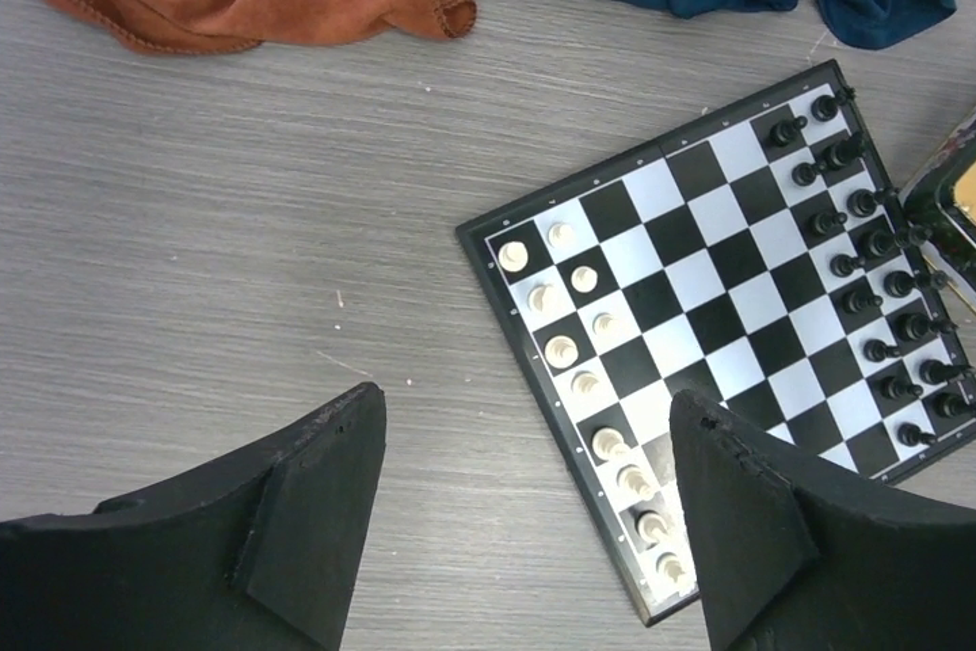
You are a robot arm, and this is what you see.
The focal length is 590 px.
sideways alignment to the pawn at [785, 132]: Right: 6.5 inches
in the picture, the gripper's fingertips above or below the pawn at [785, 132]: Below
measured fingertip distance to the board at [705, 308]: 10.1 inches
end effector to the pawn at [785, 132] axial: 10.2 inches
